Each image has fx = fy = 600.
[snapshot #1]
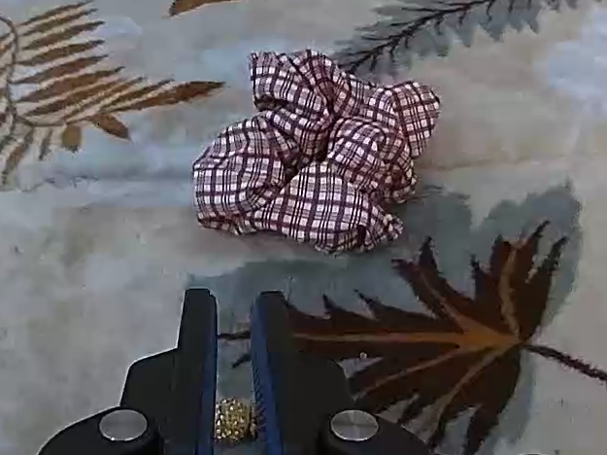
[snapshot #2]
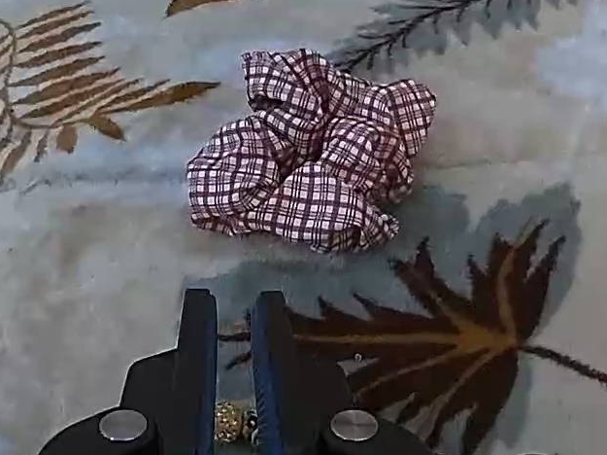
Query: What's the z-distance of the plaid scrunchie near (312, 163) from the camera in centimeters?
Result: From the viewpoint of this photo, the plaid scrunchie near (312, 163) is 21 centimetres away.
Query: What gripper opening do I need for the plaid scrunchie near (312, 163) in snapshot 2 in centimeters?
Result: To fit around the plaid scrunchie near (312, 163) in snapshot 2, the fingers should spread 7 centimetres.
